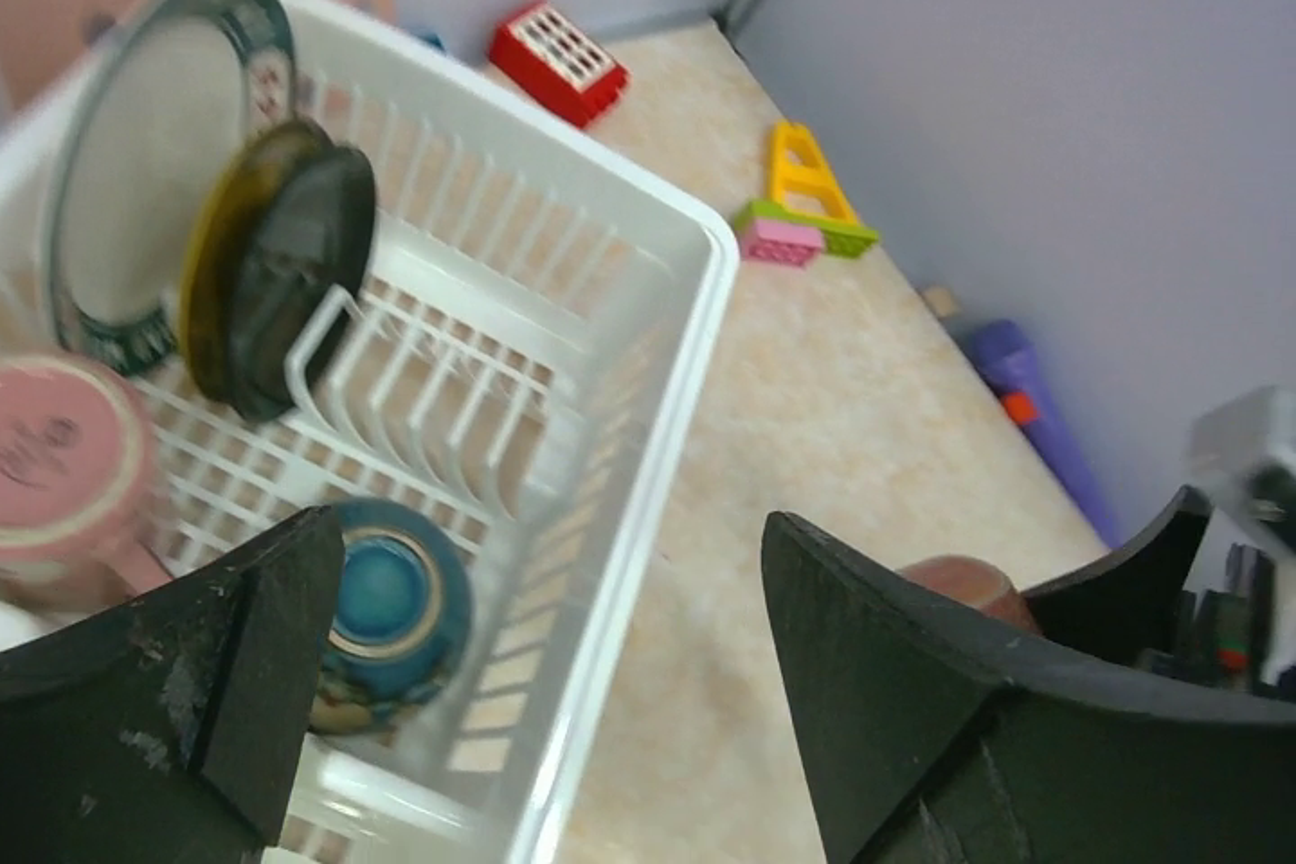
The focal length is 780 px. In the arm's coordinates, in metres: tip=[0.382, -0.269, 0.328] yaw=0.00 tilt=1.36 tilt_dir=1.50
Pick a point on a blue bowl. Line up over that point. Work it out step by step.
Blue bowl: pixel (396, 639)
Going straight down, the gripper lands at: (368, 704)
Gap right in the picture ≈ 0.008 m
Gap up in the picture ≈ 0.027 m
Picture right, in the arm's axes = (cos(yaw), sin(yaw)) = (cos(0.00), sin(0.00)) = (1.000, 0.000)
Picture up, in the arm's axes = (-sin(yaw), cos(yaw)) = (0.000, 1.000)
Move = gap right × picture right + gap up × picture up = 0.008 × (1.000, 0.000) + 0.027 × (0.000, 1.000) = (0.008, 0.027) m
New position = tip + move = (0.382, -0.269) + (0.008, 0.027) = (0.390, -0.242) m
Distance to move = √(0.008² + 0.027²) = 0.028 m
Lined up already (within 0.02 m)? 0.028 ≥ 0.02, so no
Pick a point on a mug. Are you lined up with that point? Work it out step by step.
Mug: pixel (26, 449)
Going straight down, the gripper lands at: (368, 704)
Gap right in the picture ≈ -0.144 m
Gap up in the picture ≈ 0.074 m
Picture right, in the arm's axes = (cos(yaw), sin(yaw)) = (cos(0.00), sin(0.00)) = (1.000, 0.000)
Picture up, in the arm's axes = (-sin(yaw), cos(yaw)) = (0.000, 1.000)
Move = gap right × picture right + gap up × picture up = -0.144 × (1.000, 0.000) + 0.074 × (0.000, 1.000) = (-0.144, 0.074) m
New position = tip + move = (0.382, -0.269) + (-0.144, 0.074) = (0.238, -0.195) m
Distance to move = √((-0.144)² + 0.074²) = 0.162 m
Lined up (within 0.02 m)? 0.162 ≥ 0.02, so no
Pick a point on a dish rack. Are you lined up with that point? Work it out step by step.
Dish rack: pixel (503, 400)
Going straight down, the gripper lands at: (368, 704)
Gap right in the picture ≈ 0.070 m
Gap up in the picture ≈ 0.194 m
Picture right, in the arm's axes = (cos(yaw), sin(yaw)) = (cos(0.00), sin(0.00)) = (1.000, 0.000)
Picture up, in the arm's axes = (-sin(yaw), cos(yaw)) = (0.000, 1.000)
Move = gap right × picture right + gap up × picture up = 0.070 × (1.000, 0.000) + 0.194 × (0.000, 1.000) = (0.070, 0.194) m
New position = tip + move = (0.382, -0.269) + (0.070, 0.194) = (0.452, -0.075) m
Distance to move = √(0.070² + 0.194²) = 0.206 m
Lined up (within 0.02 m)? 0.206 ≥ 0.02, so no
